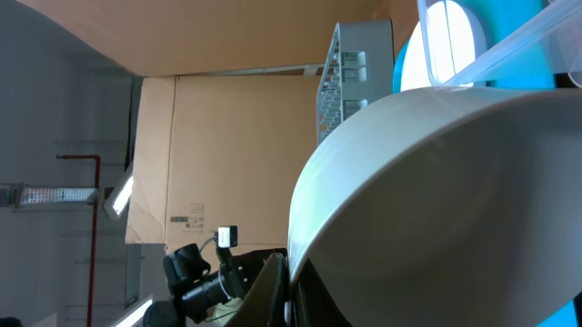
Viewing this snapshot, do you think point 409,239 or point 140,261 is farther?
point 140,261

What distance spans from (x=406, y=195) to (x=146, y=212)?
3.571 feet

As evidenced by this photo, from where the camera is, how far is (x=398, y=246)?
156mm

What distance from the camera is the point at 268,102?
1142 millimetres

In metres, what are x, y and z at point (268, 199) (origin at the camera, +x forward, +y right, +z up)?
(1.101, -0.074, -0.138)

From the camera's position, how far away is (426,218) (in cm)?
15.2

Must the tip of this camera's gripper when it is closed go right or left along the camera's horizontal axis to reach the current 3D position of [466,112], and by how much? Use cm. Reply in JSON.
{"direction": "right", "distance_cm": 4.1}

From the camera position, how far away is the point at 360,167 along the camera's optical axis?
0.076 meters

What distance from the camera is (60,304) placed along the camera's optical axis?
9.410ft

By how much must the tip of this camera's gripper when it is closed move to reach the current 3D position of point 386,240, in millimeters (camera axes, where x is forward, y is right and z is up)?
(59, 52, -6)

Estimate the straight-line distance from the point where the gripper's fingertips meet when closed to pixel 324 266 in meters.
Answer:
0.052

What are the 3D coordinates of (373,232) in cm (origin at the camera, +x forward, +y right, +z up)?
(15.0, 4.3, -3.5)

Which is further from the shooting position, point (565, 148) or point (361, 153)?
point (565, 148)

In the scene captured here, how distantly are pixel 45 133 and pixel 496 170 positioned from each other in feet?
11.688

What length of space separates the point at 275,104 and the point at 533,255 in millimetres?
1060

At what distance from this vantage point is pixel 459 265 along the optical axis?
0.150 m

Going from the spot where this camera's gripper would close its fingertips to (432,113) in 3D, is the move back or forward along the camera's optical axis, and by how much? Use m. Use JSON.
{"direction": "back", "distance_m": 0.021}

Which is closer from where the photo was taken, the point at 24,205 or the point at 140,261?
the point at 24,205

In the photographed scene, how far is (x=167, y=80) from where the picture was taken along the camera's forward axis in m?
1.119

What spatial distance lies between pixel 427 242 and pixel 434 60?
4.86 inches

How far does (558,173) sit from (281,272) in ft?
0.393

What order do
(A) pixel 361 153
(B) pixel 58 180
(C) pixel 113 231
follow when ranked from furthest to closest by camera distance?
(C) pixel 113 231
(B) pixel 58 180
(A) pixel 361 153

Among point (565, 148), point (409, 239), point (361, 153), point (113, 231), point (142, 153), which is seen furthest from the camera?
point (113, 231)

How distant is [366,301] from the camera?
145 mm

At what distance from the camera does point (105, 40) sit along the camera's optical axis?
31.64 inches

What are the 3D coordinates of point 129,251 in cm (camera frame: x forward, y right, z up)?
(316.1, -171.5, -96.0)

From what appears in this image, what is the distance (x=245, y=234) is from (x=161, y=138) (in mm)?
475
